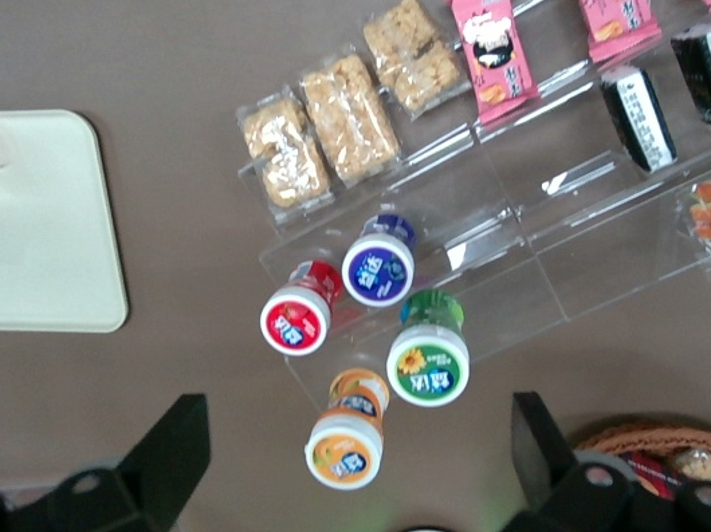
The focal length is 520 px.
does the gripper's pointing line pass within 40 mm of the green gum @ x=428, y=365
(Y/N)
N.

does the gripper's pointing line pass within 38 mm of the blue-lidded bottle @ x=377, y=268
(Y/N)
Y.

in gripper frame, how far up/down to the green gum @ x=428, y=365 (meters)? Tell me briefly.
Go 0.07 m down.

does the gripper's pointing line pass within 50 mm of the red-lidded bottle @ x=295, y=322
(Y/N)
N.

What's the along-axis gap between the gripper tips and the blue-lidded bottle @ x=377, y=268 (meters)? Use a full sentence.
Ignoring sideways offset, the blue-lidded bottle @ x=377, y=268 is ahead of the fingertips along the approach axis by 0.24 m.

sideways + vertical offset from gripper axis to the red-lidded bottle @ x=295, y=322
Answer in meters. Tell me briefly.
Move 0.07 m to the left and 0.06 m down.

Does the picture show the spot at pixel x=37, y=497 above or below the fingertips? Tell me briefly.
The spot at pixel x=37, y=497 appears below the fingertips in the picture.

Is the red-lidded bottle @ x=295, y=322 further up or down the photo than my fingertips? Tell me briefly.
In the photo, the red-lidded bottle @ x=295, y=322 appears further up.

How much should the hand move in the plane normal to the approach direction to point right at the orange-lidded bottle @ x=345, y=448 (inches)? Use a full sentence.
Move the gripper 1 in to the left and 5 in down.

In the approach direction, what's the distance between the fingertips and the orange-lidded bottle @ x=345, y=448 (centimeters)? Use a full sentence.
In the pointing direction, the distance still to close between the jaws and the orange-lidded bottle @ x=345, y=448 is 20 cm.

